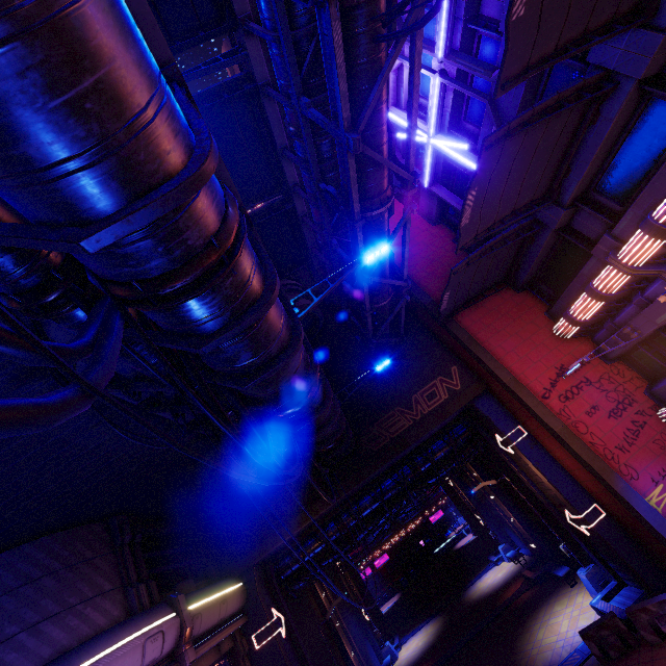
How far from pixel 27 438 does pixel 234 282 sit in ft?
20.9

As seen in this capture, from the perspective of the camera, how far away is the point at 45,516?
9.23 metres

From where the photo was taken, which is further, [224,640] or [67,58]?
[224,640]

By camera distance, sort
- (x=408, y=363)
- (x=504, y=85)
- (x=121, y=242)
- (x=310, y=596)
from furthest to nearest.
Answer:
(x=310, y=596) → (x=408, y=363) → (x=504, y=85) → (x=121, y=242)

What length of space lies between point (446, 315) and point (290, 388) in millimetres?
10881

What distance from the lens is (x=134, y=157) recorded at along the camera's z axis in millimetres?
2619

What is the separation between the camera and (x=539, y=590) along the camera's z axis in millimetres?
18812

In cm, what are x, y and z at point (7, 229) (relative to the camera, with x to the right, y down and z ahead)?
(-280, -89, 287)

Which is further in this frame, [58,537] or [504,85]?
[58,537]

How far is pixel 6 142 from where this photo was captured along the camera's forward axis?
2.18 meters

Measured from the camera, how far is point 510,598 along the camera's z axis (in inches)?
793

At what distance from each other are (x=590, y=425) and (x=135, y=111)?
16.5 meters

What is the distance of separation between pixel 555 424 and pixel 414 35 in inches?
531

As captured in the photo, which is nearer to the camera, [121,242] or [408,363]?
[121,242]

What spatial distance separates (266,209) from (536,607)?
24.0 meters

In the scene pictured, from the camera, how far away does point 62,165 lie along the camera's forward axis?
2395mm

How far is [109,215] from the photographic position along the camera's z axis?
8.98 feet

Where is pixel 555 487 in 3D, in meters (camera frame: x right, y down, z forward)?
(9.34, 6.50, 14.00)

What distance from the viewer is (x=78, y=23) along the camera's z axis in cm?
205

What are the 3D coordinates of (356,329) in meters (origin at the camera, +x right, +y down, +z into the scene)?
(1.36, -0.21, 19.31)

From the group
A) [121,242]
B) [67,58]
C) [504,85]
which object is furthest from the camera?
[504,85]

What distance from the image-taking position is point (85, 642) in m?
7.93

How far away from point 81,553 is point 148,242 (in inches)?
443
